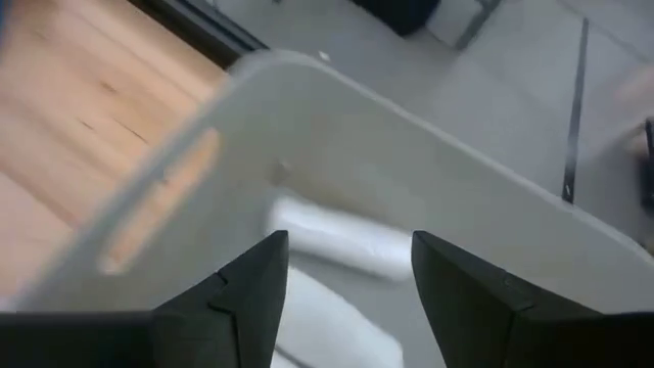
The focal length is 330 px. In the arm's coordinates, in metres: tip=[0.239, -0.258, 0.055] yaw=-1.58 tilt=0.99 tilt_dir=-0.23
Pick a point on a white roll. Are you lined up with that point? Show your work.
White roll: pixel (337, 240)
Spot straight below the gripper: (302, 296)
Error right in the picture ≈ 0.017 m
Error up in the picture ≈ 0.029 m
Picture right, in the arm's axes = (cos(yaw), sin(yaw)) = (cos(-1.58), sin(-1.58)) = (-0.009, -1.000)
Picture up, in the arm's axes = (-sin(yaw), cos(yaw)) = (1.000, -0.009)
Move = error right × picture right + error up × picture up = 0.017 × (-0.009, -1.000) + 0.029 × (1.000, -0.009) = (0.029, -0.017) m
Goal = tip + move = (0.239, -0.258) + (0.029, -0.017) = (0.268, -0.275) m
Length of the move = √(0.029² + (-0.017)²) = 0.034 m
Lined up (within 0.02 m)? 0.034 ≥ 0.02, so no
